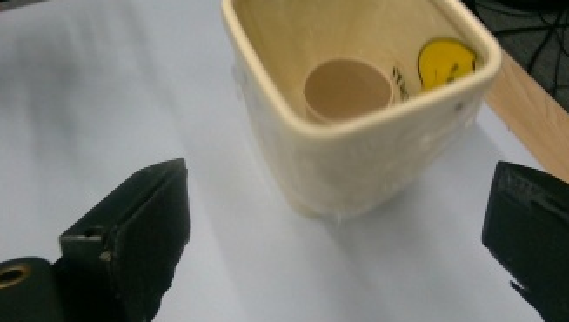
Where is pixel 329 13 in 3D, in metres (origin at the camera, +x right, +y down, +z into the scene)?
(0.040, -0.130, 0.332)

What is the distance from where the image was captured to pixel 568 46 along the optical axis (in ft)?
4.395

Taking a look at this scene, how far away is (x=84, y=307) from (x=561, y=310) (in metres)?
0.087

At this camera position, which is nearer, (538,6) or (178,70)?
(178,70)

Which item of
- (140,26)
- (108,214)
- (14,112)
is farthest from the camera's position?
(140,26)

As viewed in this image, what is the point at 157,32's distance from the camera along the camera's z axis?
465 millimetres

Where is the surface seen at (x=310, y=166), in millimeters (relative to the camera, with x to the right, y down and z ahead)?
(16, 3, 235)

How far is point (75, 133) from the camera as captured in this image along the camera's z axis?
394mm

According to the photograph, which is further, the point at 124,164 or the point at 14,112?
the point at 14,112

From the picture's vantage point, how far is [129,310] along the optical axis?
0.068 m

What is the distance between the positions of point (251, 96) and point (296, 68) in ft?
0.263

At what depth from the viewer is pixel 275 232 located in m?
0.340

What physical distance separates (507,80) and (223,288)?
0.409 m

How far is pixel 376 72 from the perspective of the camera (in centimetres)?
32.2

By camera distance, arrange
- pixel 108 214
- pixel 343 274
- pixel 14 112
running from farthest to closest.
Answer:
1. pixel 14 112
2. pixel 343 274
3. pixel 108 214

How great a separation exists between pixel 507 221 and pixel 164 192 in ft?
0.245

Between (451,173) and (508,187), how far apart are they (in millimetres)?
310

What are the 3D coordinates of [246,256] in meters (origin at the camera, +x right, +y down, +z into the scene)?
(-0.033, 0.083, 0.330)

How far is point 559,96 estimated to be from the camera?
122.6cm

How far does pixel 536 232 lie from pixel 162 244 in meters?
0.076

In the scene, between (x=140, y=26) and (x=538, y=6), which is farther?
(x=538, y=6)

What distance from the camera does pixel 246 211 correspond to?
350 millimetres

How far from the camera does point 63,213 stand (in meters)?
0.351
